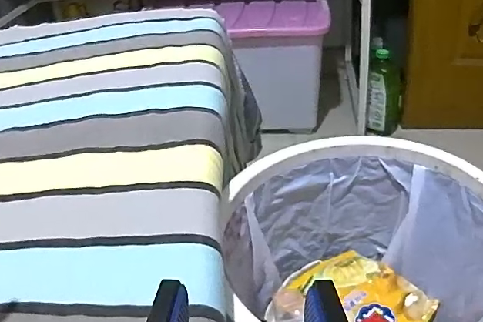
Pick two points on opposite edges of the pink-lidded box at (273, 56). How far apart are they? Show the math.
Physical size ≈ 35.7 cm
Opposite edges: (273, 0), (273, 129)
Apparent size = 129 - 0 = 129 px
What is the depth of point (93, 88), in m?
0.445
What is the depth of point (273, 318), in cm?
42.0
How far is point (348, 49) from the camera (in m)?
1.501
